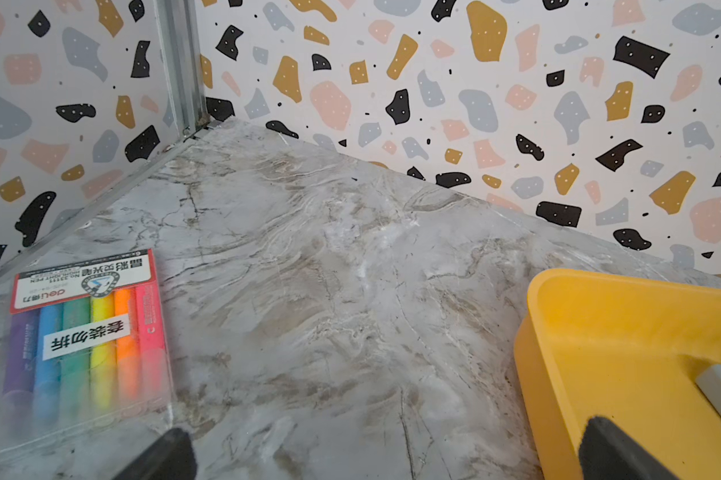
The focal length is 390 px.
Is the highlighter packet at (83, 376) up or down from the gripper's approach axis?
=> Down
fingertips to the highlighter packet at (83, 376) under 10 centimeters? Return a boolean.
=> False
